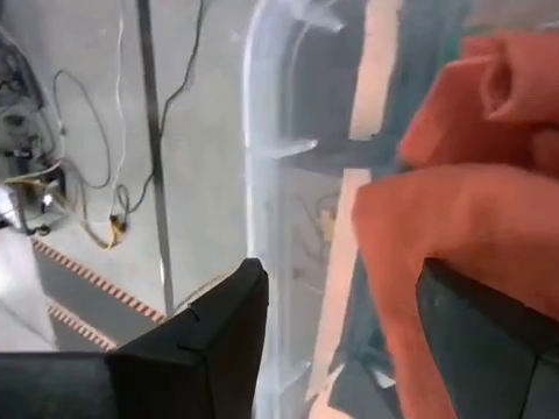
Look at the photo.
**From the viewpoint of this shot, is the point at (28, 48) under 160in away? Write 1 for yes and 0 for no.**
1

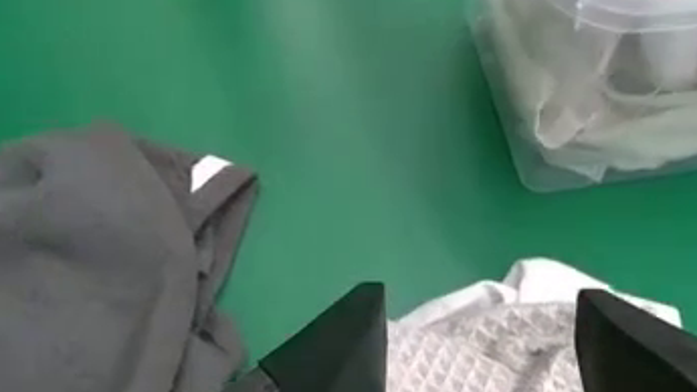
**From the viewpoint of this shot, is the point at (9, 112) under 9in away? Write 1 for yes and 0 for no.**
0

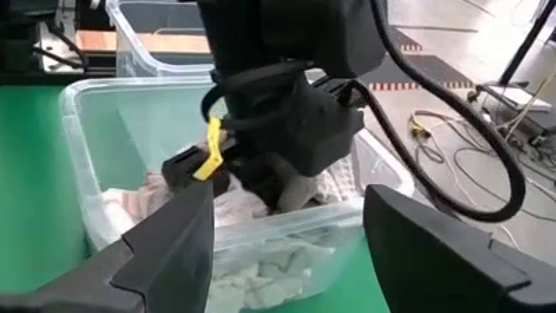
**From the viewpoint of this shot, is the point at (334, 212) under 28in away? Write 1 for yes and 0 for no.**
1

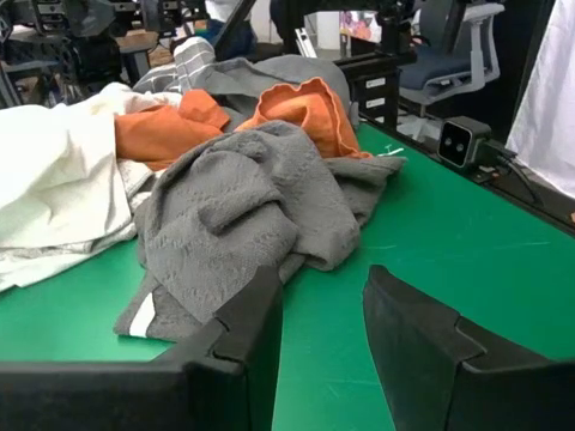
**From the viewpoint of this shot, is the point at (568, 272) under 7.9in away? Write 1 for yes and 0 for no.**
0

